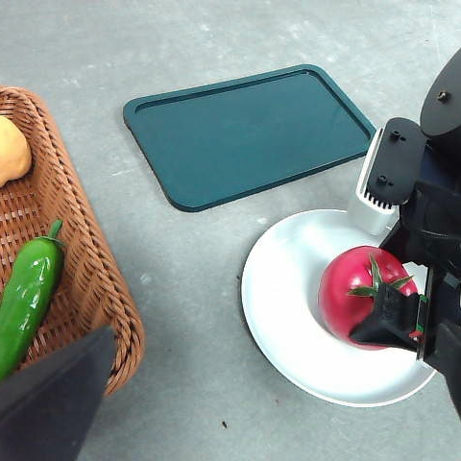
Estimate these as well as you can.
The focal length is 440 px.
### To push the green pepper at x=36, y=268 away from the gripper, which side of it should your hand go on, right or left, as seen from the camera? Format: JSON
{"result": "right"}

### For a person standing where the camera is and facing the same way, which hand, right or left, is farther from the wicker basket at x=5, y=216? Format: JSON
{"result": "right"}

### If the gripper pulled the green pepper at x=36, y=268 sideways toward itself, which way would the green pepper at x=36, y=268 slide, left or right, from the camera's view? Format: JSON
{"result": "right"}

